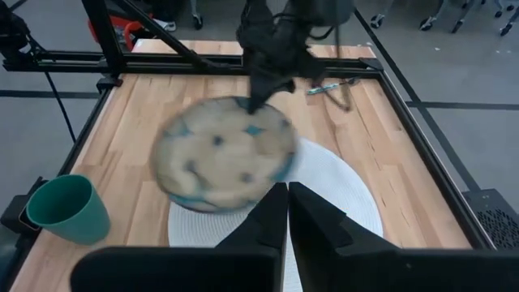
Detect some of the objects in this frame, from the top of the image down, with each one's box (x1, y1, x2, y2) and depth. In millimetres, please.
1. white round placemat: [168, 138, 383, 292], 540 mm
2. green cup: [27, 174, 110, 245], 401 mm
3. black perforated box: [463, 189, 519, 250], 734 mm

